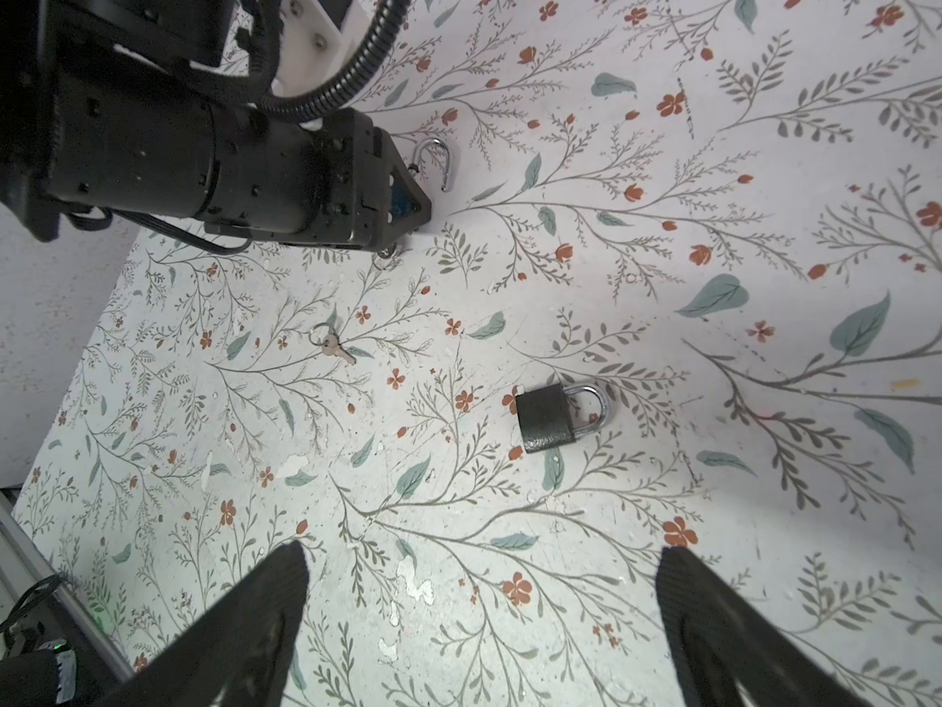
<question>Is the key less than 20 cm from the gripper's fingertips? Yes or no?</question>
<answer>No.</answer>
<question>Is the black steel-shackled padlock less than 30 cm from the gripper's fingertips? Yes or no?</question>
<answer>Yes.</answer>
